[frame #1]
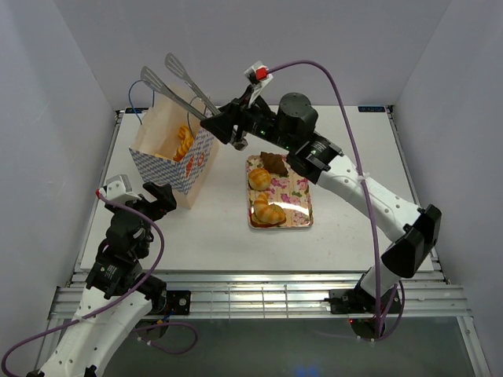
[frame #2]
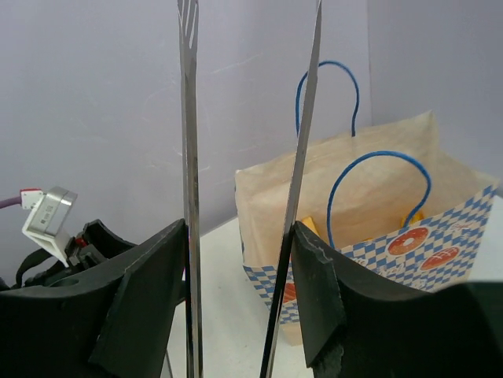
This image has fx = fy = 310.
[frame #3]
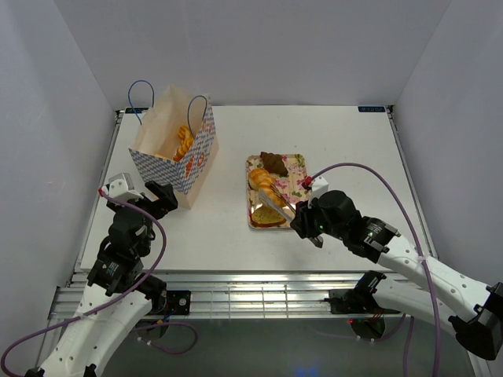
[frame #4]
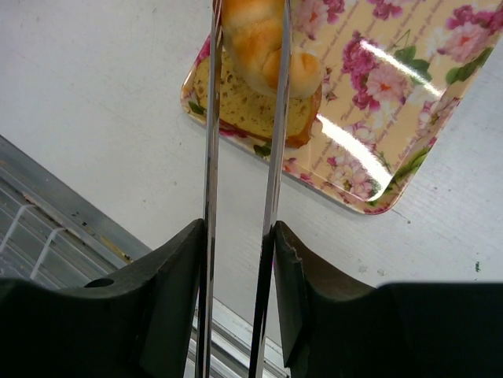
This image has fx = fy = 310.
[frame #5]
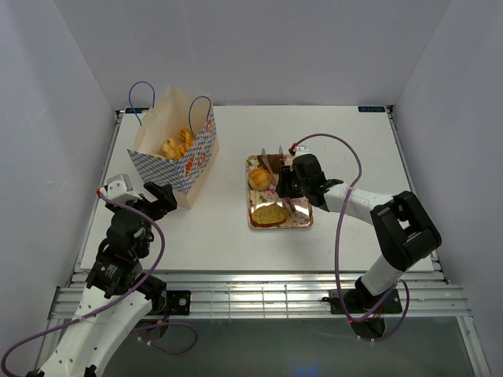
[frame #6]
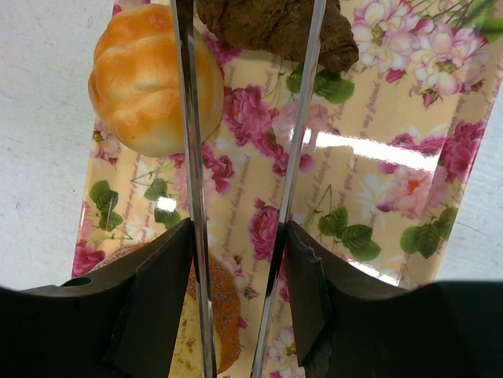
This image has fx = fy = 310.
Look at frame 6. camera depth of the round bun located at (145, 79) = 14.4 centimetres.
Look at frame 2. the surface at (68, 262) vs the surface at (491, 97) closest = The surface at (68, 262).
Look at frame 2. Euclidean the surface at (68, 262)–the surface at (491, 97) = 67.2 centimetres.
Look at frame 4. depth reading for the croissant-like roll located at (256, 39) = 16.6 centimetres.
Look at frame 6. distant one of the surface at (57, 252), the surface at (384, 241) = The surface at (57, 252).
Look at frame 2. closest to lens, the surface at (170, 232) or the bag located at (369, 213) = The surface at (170, 232).
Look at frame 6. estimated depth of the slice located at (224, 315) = 18.0 centimetres.
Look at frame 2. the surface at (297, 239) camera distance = 12.6 centimetres.
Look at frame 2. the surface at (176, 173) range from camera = 68.0 centimetres.
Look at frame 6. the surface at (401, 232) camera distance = 16.7 centimetres.
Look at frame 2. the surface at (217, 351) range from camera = 54.5 centimetres.
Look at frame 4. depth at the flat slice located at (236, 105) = 26.6 centimetres.
